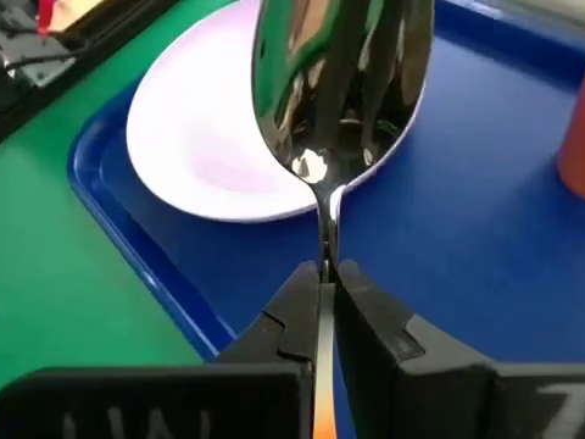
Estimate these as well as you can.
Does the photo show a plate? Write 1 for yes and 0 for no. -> 1
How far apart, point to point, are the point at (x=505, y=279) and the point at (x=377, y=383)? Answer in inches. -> ~8.3 inches.
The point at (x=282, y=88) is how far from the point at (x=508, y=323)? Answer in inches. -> ~8.2 inches.
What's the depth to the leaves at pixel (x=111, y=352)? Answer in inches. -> I can't see the leaves here.
